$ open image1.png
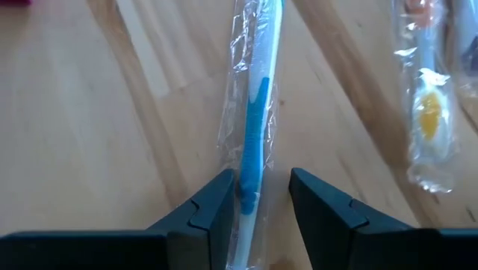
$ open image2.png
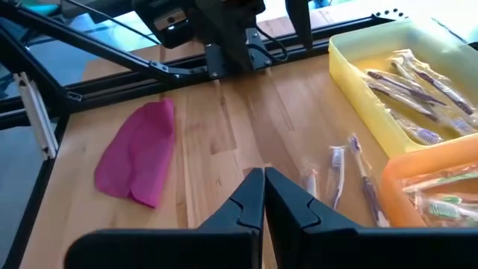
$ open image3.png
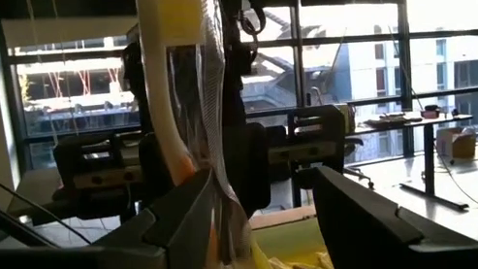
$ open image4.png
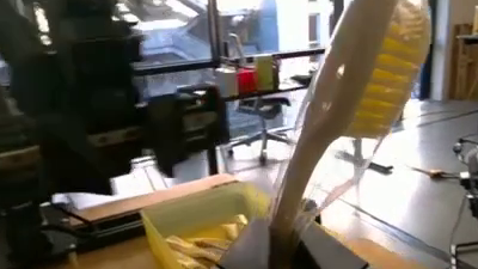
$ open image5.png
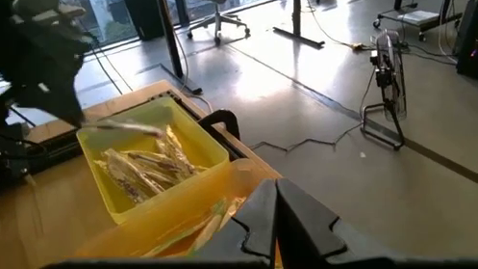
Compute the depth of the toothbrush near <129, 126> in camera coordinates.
61.7 centimeters

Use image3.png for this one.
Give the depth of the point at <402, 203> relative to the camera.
294.0 centimeters

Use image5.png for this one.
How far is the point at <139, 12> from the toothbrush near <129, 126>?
316.8 centimeters

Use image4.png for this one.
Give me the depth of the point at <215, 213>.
65.0 centimeters

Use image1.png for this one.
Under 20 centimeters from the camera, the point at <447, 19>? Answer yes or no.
Yes

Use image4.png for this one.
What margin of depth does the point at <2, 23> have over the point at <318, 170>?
35.7 centimeters

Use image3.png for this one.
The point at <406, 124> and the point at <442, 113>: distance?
53.2 centimeters

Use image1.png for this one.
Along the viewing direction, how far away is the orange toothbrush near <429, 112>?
11.2 centimeters

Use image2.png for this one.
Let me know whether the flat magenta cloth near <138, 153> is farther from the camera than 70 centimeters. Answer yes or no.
No

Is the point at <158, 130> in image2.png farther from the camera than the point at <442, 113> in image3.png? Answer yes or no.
No

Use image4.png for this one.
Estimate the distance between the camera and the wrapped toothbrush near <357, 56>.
8.0 centimeters

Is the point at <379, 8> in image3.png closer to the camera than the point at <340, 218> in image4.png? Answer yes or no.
No

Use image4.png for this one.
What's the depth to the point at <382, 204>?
250.6 centimeters

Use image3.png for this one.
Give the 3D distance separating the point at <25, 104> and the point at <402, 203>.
382.4 centimeters

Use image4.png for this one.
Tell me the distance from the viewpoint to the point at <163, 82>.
381.1 centimeters

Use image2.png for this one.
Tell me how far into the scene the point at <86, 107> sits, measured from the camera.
48.6 centimeters

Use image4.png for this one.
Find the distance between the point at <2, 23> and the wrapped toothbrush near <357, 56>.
47.6 centimeters

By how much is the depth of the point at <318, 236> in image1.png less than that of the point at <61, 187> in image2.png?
30.6 centimeters

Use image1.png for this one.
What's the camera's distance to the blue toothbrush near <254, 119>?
10.8 centimeters

